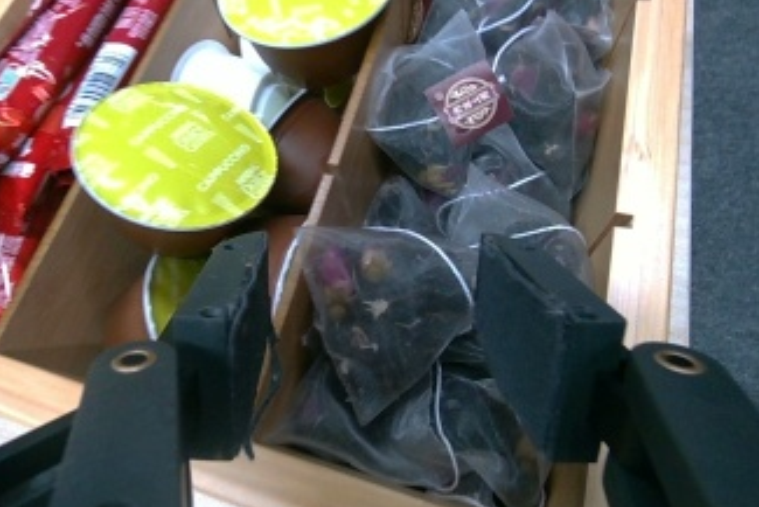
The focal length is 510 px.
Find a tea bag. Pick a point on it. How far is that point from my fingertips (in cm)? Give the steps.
Where the fingertips would meet: pixel (368, 267), depth ≈ 11.2 cm
Tea bag: pixel (549, 78), depth ≈ 14.3 cm
Forward = object depth − fingertip depth = 14.3 − 11.2 = 3.1 cm
Right of the fingertips ≈ 5.4 cm
Down from the fingertips ≈ -5.2 cm
Distance = √(forward² + right² + down²) = √(3.1² + 5.4² + (-5.2)²) = 8.1 cm
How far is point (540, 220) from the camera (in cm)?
13.1
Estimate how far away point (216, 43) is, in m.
0.190
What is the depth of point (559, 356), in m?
0.068
